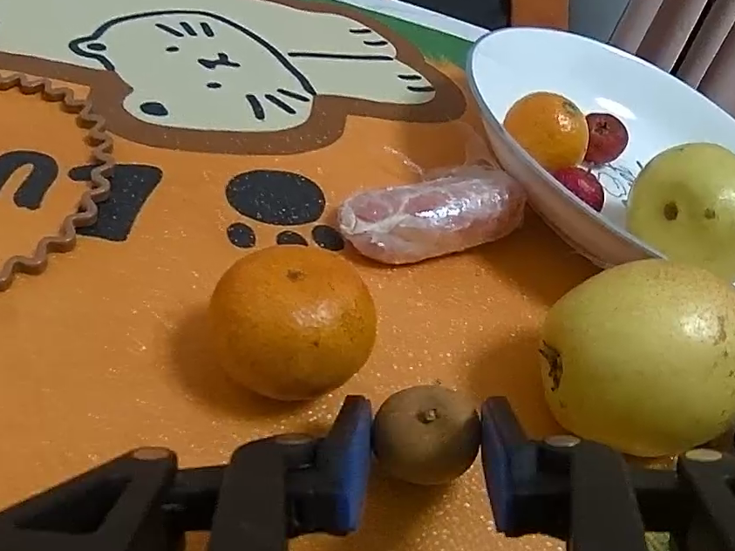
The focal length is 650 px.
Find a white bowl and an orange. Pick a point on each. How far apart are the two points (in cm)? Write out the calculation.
White bowl: pixel (661, 111), depth ≈ 36.4 cm
Orange: pixel (293, 316), depth ≈ 15.6 cm
Difference in the image plane ≈ 19.9 cm
Depth difference = 36.4 - 15.6 = 20.8 cm
Straight-line distance = sqrt(difference in the image plane^2 + depth difference^2) = sqrt(19.9^2 + 20.8^2) = 28.8 cm
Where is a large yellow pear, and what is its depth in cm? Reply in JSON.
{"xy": [656, 355], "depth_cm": 16.5}
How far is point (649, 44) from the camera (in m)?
1.49
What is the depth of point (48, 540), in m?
0.06
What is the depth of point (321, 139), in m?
0.27
